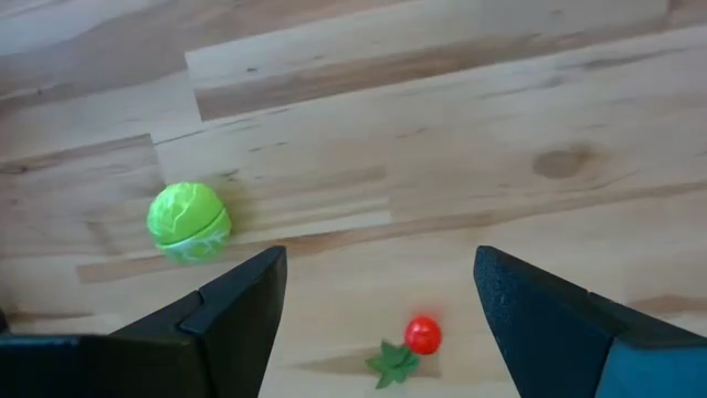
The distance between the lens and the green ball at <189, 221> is 21 centimetres.
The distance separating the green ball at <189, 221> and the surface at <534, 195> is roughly 21 centimetres.
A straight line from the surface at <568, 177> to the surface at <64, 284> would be 38 centimetres long.
